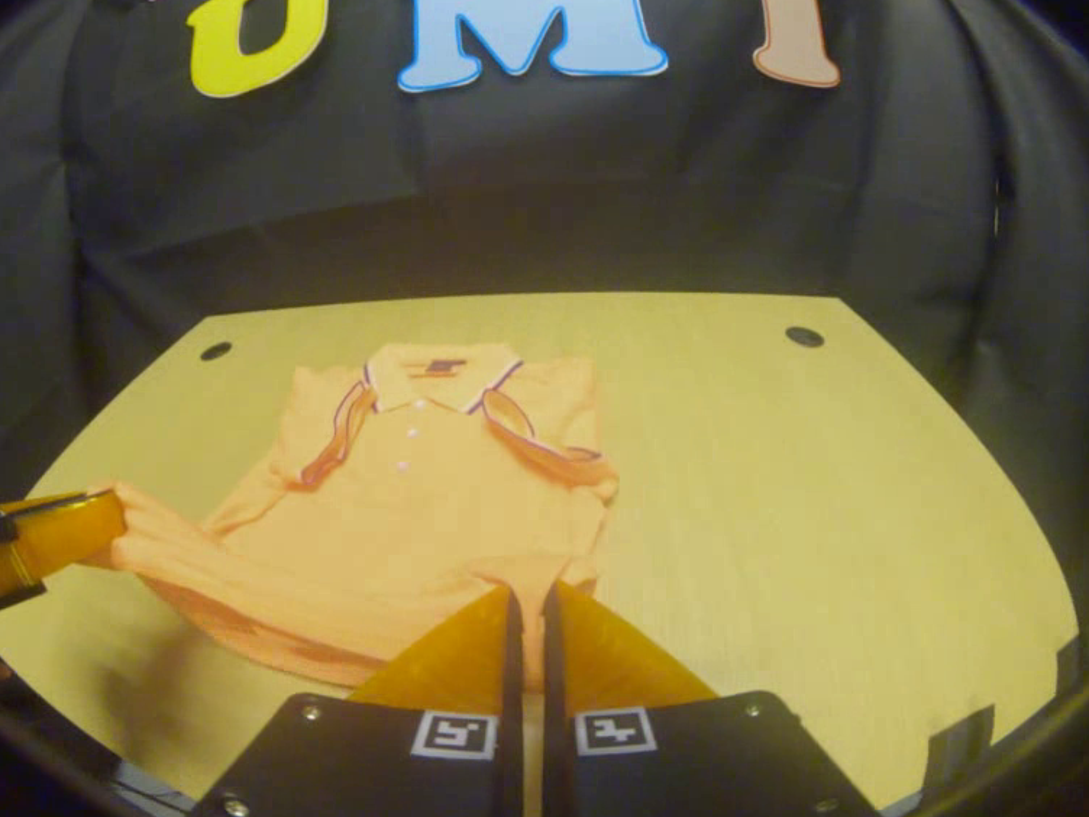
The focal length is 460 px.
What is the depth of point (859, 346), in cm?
47.6
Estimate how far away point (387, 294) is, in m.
0.668
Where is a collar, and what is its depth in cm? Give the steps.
Pixel: (446, 375)
Opposite edges: (364, 379), (506, 377)
Apparent span = sqrt((506 - 364)^2 + (379 - 377)^2) = 142 px
Real span ≈ 15.1 cm
Distance from the camera = focal length * real span / apparent span = 460 * 15.1 / 142 = 48.9 cm
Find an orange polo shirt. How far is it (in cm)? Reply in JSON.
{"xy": [427, 491], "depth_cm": 34.6}
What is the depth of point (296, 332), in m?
0.598
